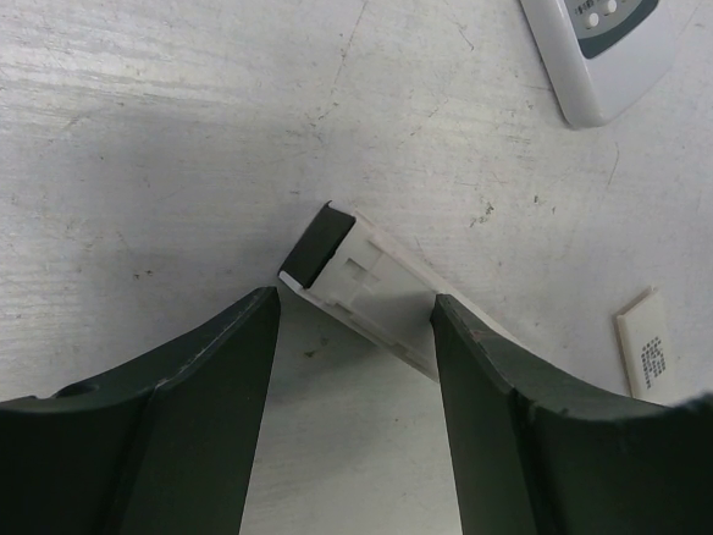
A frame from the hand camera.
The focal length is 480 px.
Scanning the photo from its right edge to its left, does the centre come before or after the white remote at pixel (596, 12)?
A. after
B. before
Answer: A.
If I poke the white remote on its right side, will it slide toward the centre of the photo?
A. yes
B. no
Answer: A.
